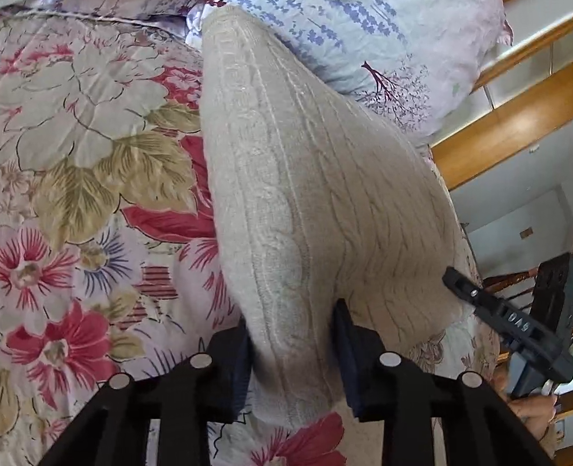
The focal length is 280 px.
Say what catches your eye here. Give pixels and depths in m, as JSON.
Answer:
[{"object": "floral bedspread", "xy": [71, 181], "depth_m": 0.090}]

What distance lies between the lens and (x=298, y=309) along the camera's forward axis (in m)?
0.09

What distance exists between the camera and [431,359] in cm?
20.7

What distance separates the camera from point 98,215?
94 mm

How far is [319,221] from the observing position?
0.353 ft

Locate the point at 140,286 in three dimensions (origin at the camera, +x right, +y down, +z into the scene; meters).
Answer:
(-0.057, 0.020, 0.096)

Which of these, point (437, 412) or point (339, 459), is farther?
point (339, 459)

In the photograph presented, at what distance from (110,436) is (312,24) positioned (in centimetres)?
27.7

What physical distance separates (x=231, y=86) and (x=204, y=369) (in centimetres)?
11.5

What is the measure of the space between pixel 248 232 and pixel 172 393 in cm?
5.9

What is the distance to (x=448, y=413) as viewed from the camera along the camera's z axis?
0.195 ft

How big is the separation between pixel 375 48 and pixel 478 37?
0.663 ft

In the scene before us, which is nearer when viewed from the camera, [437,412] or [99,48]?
[437,412]

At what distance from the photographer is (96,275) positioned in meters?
0.09

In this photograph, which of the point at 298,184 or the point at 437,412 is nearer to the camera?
the point at 437,412

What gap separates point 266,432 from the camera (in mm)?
100

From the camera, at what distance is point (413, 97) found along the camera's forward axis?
0.28m

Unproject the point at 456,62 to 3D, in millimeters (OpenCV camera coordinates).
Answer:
(218, -224, 260)
